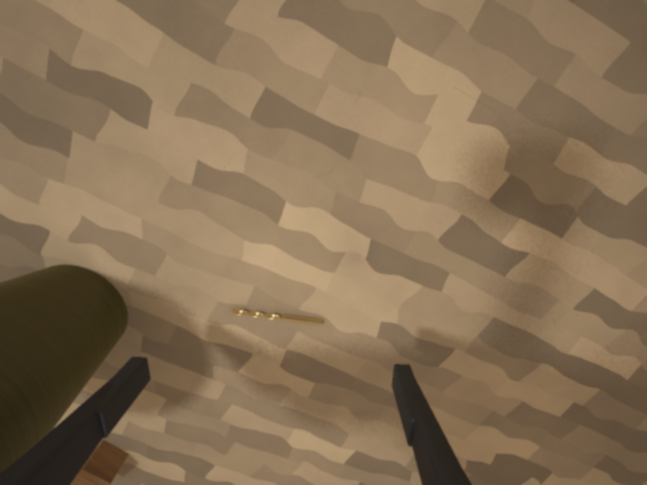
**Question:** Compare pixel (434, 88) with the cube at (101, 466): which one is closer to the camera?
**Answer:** pixel (434, 88)

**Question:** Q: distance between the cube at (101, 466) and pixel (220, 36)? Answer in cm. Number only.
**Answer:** 25.9

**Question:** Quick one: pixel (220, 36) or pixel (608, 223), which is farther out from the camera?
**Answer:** pixel (608, 223)

